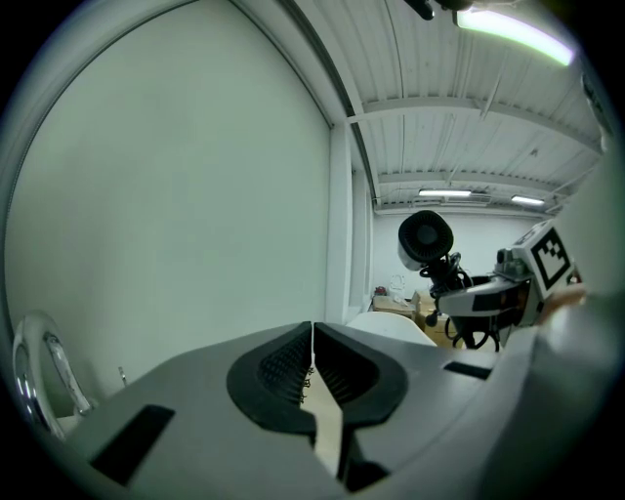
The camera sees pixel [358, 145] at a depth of 185 centimeters.
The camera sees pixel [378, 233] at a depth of 429 centimeters.
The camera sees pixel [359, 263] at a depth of 219 centimeters.
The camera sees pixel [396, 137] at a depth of 173 centimeters.
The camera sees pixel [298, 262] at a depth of 85 centimeters.
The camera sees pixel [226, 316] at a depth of 43 centimeters.
